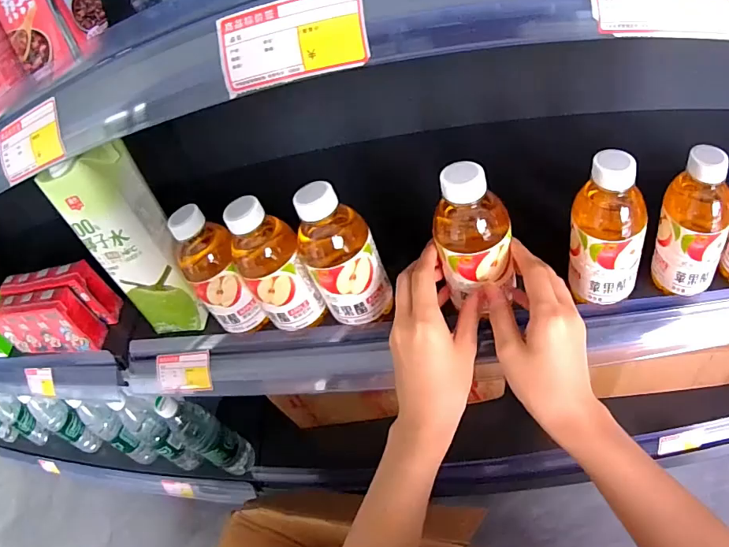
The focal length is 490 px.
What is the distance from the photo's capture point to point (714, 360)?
540 millimetres

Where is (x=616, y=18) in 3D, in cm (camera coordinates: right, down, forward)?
(10.6, -11.5, 17.2)

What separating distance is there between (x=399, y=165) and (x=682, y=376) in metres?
0.50

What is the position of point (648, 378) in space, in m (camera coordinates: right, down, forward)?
(0.399, 0.150, 0.594)

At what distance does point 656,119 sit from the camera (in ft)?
1.75

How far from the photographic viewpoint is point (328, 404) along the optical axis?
2.288 ft

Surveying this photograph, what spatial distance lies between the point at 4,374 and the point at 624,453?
3.480ft

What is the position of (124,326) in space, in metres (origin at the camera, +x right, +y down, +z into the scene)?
(-0.292, 0.060, 0.532)

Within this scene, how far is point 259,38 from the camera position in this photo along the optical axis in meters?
0.21

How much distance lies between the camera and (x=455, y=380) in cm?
33.5

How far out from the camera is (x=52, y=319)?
1.584 feet

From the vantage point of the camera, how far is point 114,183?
0.37 metres

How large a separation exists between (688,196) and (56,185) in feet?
1.68

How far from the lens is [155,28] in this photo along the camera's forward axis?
236 mm

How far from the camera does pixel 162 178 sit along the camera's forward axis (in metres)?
0.72
